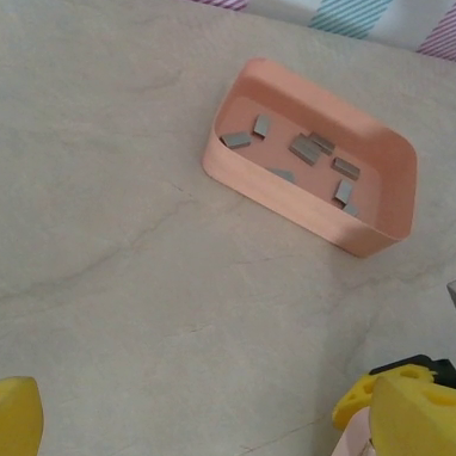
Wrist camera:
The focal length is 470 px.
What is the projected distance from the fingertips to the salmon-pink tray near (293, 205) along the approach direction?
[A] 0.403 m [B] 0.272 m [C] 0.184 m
B
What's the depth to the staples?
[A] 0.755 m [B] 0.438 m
B
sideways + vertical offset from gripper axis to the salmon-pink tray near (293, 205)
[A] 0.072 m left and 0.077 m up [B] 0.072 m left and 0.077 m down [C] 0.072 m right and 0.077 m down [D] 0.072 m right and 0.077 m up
C
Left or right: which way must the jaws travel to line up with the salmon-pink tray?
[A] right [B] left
A
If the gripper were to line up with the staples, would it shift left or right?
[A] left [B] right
B
